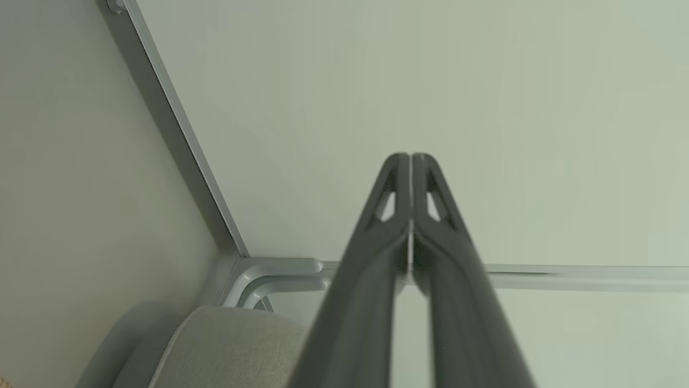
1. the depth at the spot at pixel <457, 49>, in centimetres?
54.5 centimetres
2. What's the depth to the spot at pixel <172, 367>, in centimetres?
66.3 centimetres
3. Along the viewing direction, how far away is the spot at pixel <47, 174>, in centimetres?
57.3 centimetres
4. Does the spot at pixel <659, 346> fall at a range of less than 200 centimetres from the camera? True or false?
True
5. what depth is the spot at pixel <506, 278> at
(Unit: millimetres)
821 millimetres
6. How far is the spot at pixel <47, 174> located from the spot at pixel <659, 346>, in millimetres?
1138 millimetres
